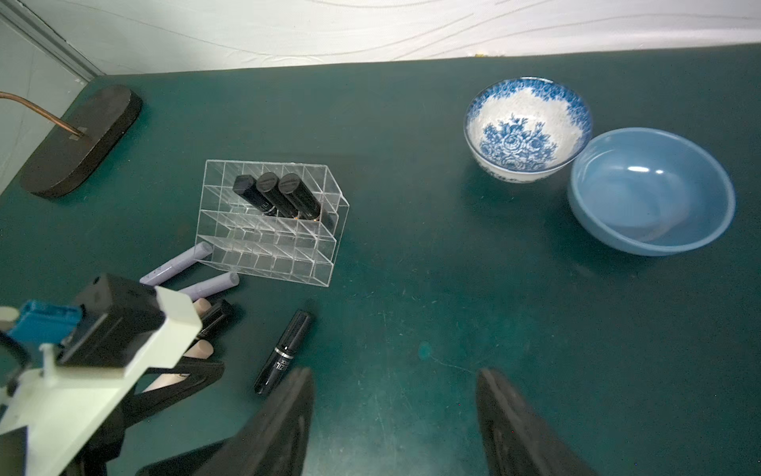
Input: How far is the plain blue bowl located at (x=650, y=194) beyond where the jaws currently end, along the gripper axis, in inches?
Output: 7.7in
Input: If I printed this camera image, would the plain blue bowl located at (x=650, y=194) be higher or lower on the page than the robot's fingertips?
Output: Higher
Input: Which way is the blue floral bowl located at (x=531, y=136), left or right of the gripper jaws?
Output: Right
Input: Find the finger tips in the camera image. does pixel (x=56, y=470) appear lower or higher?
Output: Lower
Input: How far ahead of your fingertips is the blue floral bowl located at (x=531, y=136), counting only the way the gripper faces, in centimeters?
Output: 25.9cm
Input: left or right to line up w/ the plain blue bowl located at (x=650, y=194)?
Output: Right
